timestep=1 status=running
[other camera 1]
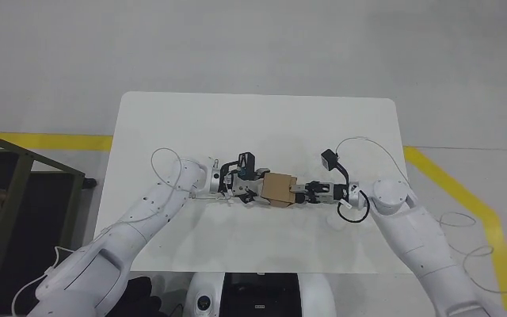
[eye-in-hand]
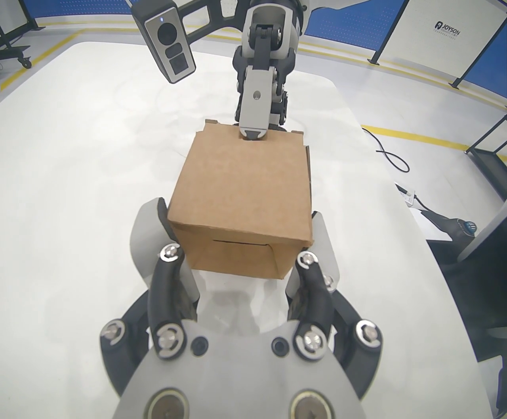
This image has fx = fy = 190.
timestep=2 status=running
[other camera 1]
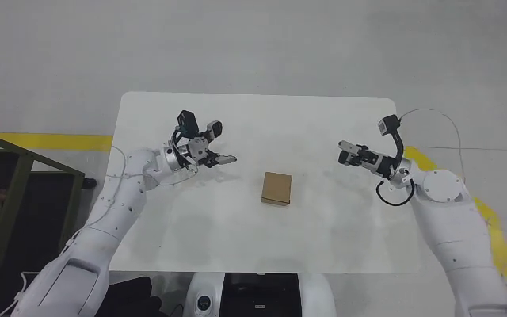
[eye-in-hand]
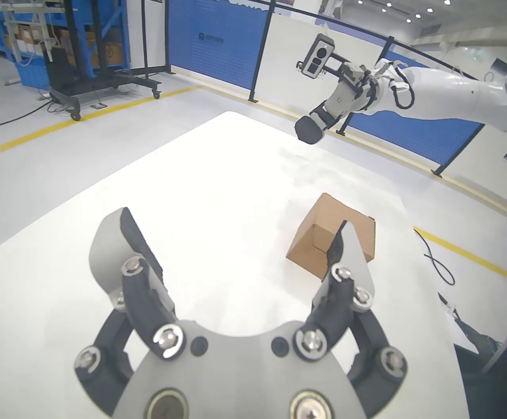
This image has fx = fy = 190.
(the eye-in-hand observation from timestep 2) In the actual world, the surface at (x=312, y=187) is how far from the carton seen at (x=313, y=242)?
23.6 cm
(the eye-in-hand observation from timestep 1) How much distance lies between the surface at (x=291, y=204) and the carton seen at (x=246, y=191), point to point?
2.7 cm
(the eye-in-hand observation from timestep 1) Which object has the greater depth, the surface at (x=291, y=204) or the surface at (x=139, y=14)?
the surface at (x=139, y=14)
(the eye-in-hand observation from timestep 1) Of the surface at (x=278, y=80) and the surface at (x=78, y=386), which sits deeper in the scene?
the surface at (x=278, y=80)
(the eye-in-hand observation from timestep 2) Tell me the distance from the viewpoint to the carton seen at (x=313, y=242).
24.1 cm
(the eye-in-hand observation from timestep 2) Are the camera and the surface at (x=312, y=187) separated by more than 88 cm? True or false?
false
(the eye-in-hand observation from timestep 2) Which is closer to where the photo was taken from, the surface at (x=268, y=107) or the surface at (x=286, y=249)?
the surface at (x=286, y=249)
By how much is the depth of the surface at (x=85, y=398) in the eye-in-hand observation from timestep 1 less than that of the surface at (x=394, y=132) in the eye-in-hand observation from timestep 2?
242.8 cm
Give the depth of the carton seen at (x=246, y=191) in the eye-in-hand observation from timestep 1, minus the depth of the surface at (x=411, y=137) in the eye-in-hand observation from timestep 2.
-236.7 cm
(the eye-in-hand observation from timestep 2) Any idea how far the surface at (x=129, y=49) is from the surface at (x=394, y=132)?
371.0 cm
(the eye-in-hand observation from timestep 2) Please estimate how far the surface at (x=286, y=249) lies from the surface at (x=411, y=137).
334.0 cm
